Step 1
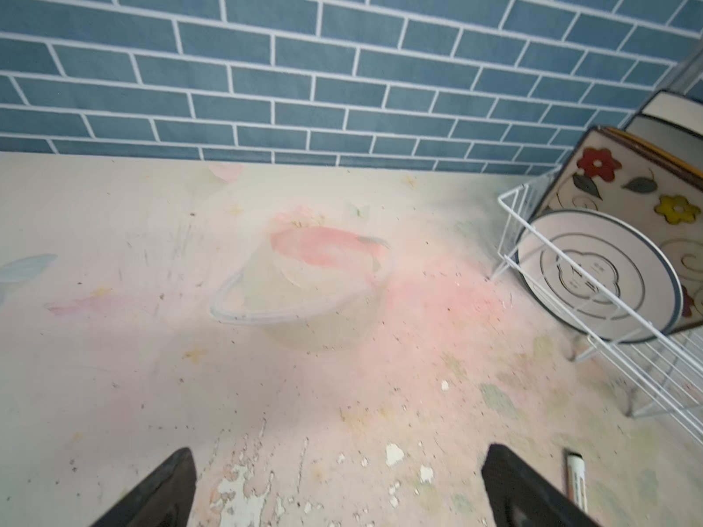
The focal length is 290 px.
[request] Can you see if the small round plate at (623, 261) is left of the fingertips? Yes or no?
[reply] no
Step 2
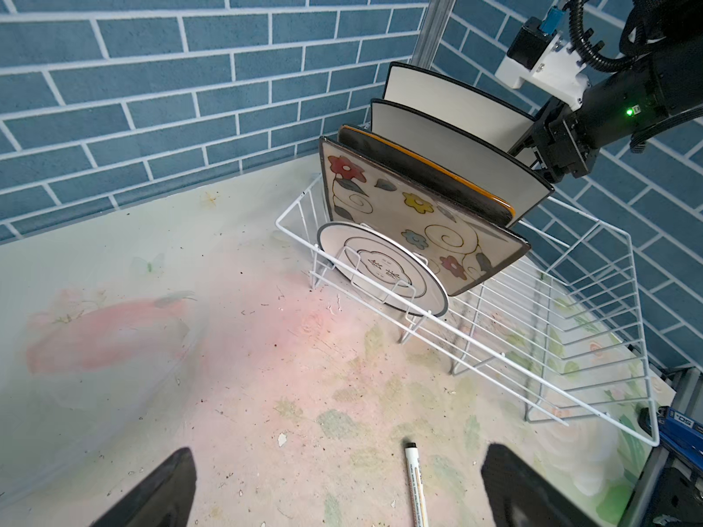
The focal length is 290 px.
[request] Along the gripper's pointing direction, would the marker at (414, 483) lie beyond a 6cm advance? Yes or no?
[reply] yes
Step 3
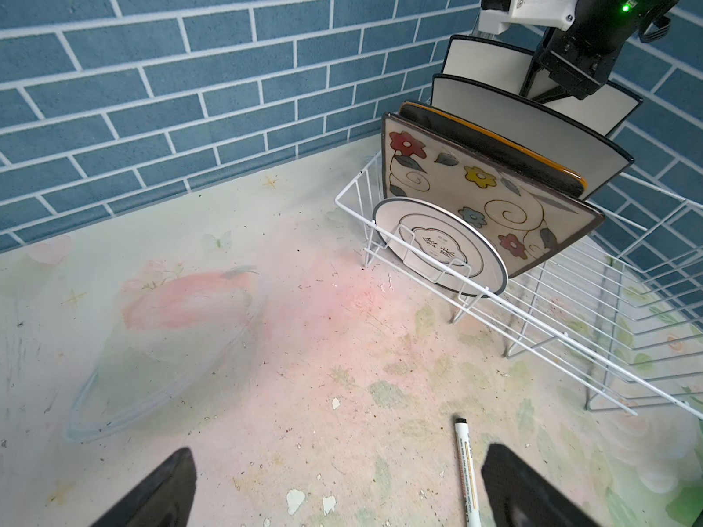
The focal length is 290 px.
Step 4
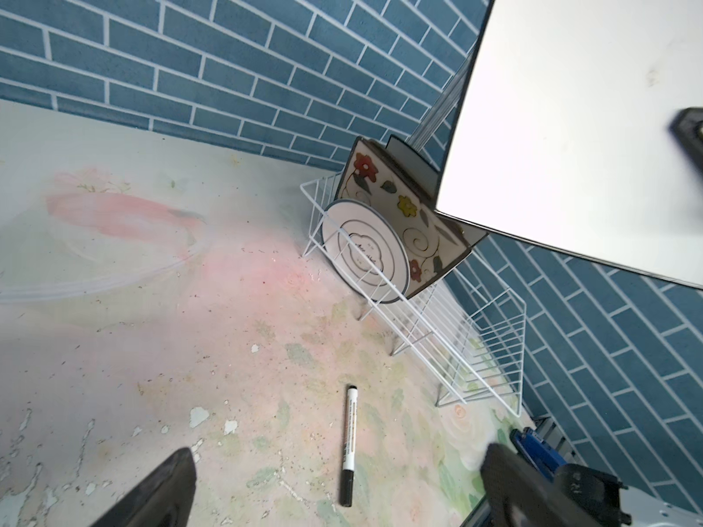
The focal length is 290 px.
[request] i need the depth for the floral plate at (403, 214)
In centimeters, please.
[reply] approx. 44.1cm
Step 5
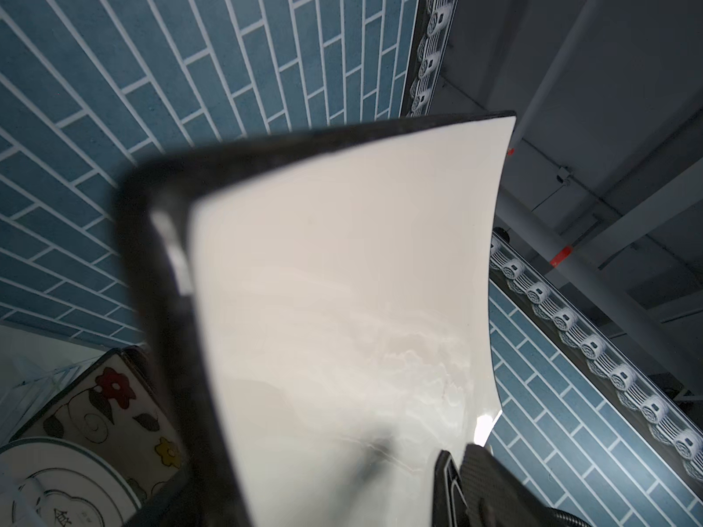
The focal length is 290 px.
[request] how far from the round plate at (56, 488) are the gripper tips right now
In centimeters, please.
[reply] approx. 33.1cm
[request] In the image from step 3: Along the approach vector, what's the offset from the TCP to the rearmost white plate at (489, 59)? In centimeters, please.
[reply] approx. 34.5cm
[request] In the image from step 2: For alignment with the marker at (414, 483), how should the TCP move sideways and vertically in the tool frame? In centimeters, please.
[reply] right: 8.7cm; down: 24.2cm
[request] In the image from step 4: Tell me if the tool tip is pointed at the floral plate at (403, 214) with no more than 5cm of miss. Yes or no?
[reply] no
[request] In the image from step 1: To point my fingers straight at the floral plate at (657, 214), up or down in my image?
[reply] up
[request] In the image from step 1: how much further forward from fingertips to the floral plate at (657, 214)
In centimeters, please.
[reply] approx. 24.3cm
